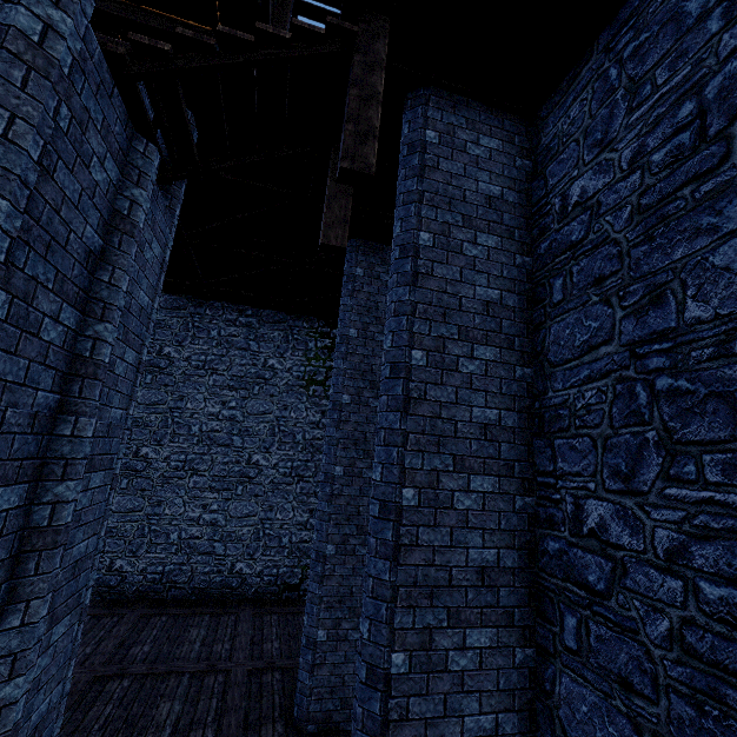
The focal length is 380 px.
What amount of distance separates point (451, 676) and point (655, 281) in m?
4.12

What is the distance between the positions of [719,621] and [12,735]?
209 inches

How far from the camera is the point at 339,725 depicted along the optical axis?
692 cm

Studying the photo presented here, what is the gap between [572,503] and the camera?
3.75 meters

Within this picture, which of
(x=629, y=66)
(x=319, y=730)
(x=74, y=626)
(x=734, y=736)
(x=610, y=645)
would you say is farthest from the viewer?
(x=319, y=730)

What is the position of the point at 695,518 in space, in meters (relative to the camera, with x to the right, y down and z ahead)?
(2.33, 1.07, 2.68)

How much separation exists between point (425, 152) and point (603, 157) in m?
2.03

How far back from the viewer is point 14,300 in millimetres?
2592

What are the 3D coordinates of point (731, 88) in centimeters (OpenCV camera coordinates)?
(276, -212, 284)

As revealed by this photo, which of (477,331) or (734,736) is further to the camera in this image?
(477,331)

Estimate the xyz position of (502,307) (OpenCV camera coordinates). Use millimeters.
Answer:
(1663, -754, 4673)

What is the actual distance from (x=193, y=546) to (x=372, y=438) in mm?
8240

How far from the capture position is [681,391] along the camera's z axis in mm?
2893

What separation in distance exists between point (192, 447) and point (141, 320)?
900 cm

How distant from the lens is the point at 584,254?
405 centimetres

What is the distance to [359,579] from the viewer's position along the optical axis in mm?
7492

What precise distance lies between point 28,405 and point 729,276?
5285 millimetres

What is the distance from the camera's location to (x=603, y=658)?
321 cm

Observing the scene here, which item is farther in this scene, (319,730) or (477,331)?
(319,730)

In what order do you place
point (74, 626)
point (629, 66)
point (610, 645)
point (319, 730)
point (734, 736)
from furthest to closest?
1. point (319, 730)
2. point (74, 626)
3. point (629, 66)
4. point (610, 645)
5. point (734, 736)

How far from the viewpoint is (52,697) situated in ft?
13.1

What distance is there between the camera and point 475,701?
370cm

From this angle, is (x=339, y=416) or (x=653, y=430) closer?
(x=653, y=430)
